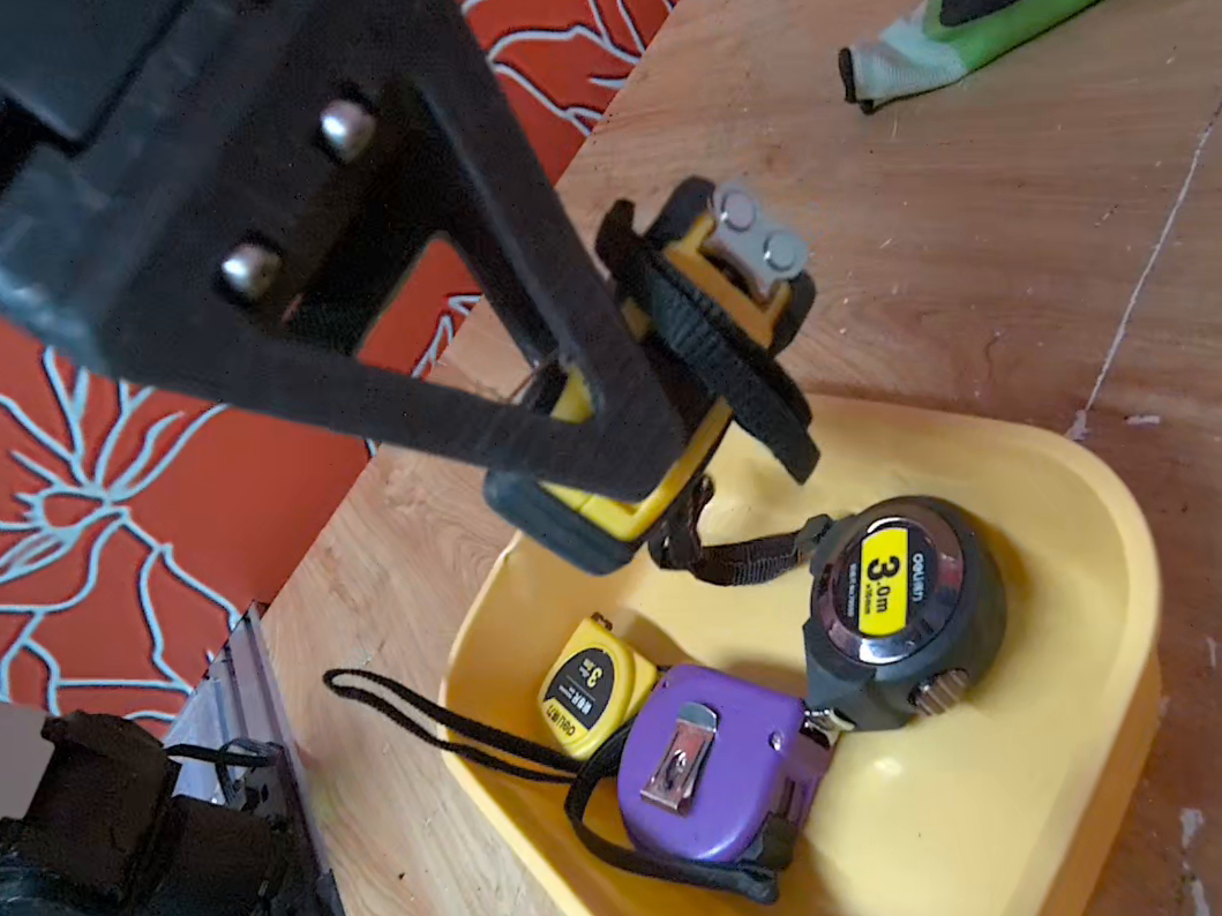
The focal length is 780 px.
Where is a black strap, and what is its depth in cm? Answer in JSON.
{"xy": [752, 883], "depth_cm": 23.2}
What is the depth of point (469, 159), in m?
0.113
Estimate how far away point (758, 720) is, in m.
0.253
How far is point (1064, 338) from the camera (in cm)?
28.3
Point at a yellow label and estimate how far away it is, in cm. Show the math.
Pixel: (884, 594)
Endpoints: (883, 527), (883, 636)
Size in the image = 636 - 527 = 109 px
True size ≈ 3.3 cm
Depth = focal length · true size / size in the image = 780 · 3.3 / 109 = 23.6 cm
